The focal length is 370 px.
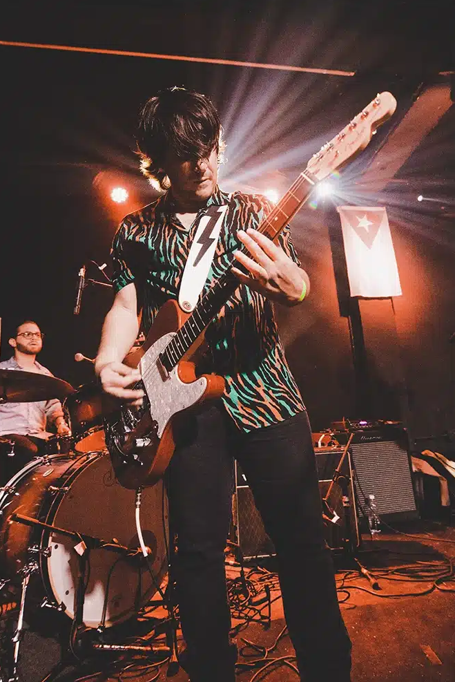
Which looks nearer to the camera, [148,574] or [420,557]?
[148,574]

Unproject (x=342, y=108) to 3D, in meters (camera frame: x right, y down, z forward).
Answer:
(1.44, -2.90, 4.68)

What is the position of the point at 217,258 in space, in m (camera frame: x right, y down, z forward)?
(-0.04, -0.31, 1.40)

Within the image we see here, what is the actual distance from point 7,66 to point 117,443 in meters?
4.35

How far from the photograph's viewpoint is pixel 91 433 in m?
3.20

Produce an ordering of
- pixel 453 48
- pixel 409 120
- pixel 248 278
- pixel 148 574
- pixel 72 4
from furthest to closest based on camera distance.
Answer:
1. pixel 409 120
2. pixel 453 48
3. pixel 72 4
4. pixel 148 574
5. pixel 248 278

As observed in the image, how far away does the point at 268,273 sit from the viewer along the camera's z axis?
1.08 metres

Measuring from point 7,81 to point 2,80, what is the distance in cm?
5

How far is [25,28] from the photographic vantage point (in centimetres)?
347

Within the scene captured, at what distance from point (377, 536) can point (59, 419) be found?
3.88 metres

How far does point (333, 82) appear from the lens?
4.28 metres

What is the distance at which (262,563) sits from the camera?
345 centimetres

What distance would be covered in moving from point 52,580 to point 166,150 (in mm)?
2440

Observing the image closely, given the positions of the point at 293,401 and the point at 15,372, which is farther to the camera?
the point at 15,372

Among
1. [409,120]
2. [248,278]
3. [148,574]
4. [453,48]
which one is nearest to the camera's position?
[248,278]

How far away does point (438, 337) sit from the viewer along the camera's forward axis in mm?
6053

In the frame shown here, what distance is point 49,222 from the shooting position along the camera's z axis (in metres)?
5.35

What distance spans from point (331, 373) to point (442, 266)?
274cm

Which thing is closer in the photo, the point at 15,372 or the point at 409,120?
the point at 15,372

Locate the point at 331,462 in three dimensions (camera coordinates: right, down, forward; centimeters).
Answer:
(101, 119, 365)

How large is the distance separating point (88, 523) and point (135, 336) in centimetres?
156

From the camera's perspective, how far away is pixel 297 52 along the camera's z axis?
12.6ft

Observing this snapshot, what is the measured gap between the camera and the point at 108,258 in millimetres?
5461
